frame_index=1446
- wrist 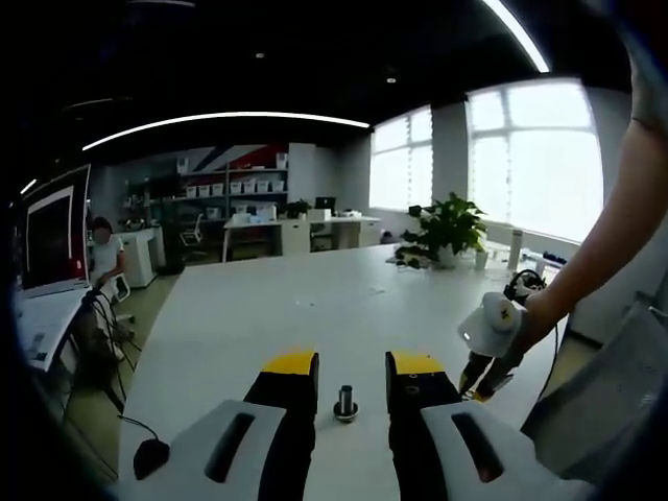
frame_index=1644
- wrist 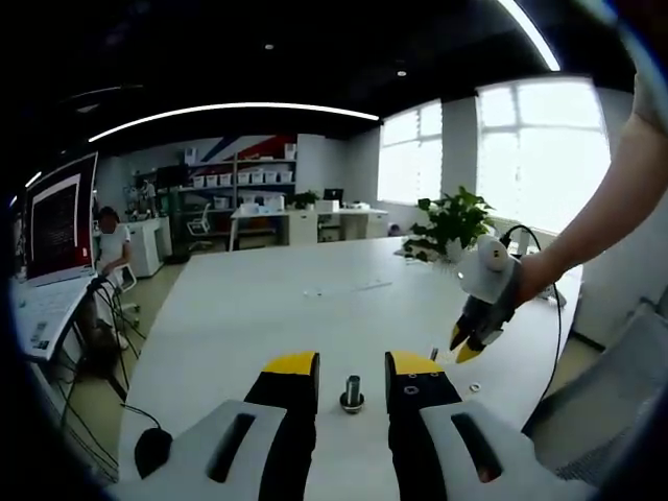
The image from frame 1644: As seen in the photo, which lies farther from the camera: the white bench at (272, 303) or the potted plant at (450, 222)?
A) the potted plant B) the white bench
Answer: A
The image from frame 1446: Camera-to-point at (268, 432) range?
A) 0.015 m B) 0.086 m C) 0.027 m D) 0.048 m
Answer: D
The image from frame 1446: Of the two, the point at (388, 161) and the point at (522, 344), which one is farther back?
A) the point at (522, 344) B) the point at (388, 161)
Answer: B
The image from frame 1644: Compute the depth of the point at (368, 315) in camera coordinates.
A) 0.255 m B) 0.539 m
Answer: B
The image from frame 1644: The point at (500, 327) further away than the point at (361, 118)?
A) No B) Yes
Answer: A
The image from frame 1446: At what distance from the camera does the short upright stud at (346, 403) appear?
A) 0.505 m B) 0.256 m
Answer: B
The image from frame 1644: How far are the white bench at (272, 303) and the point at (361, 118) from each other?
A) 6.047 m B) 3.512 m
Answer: A
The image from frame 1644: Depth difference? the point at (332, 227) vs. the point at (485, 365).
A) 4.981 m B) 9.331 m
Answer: A
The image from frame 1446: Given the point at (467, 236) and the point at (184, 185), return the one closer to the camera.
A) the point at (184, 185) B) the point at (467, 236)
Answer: B
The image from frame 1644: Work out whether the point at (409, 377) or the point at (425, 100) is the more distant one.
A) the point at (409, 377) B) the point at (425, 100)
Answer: B
